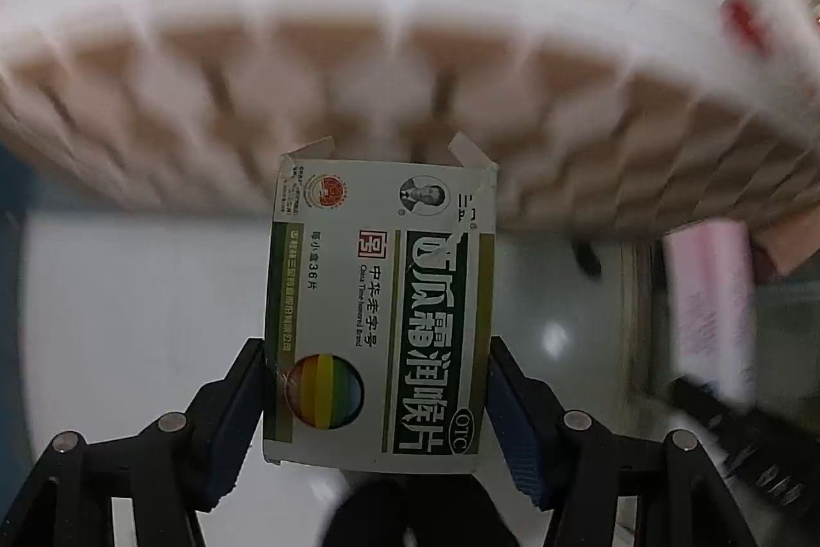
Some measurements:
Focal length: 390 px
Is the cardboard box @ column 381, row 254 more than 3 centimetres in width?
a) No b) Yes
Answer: b) Yes
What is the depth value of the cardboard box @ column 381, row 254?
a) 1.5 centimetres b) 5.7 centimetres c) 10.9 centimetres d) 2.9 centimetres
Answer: c) 10.9 centimetres
